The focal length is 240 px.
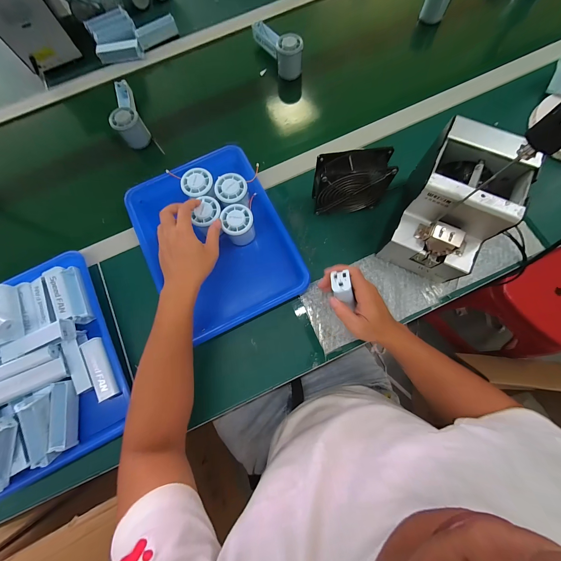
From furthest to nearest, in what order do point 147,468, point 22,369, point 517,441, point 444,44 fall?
point 444,44 → point 22,369 → point 147,468 → point 517,441

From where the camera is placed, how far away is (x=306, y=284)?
42.3 centimetres

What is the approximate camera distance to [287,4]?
2.060 ft

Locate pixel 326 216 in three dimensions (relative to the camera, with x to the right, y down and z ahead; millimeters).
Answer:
(89, -123, 471)

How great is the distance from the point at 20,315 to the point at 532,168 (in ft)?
2.67

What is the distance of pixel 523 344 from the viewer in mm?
770

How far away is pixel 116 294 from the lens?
0.47 meters

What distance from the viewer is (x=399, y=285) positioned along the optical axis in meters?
0.43

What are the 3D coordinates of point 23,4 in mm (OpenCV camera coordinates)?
(-532, -569, 503)

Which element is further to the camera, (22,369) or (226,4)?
(226,4)

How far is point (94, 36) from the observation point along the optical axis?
58.2 cm

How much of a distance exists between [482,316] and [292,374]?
111.5 centimetres

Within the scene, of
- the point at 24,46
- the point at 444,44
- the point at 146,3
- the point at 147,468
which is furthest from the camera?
the point at 444,44

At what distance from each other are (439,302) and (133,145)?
69.7 centimetres

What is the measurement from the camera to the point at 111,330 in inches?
16.79

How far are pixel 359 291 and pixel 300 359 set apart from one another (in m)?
0.16

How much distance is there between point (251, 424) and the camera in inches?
20.60

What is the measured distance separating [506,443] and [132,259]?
0.64 m

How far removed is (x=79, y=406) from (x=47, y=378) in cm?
7.0

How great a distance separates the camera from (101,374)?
39.9 cm

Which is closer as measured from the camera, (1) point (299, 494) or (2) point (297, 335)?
(1) point (299, 494)

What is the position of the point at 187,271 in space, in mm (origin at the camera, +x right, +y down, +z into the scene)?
(-130, -12, 340)

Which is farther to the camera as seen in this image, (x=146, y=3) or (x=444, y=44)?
(x=444, y=44)
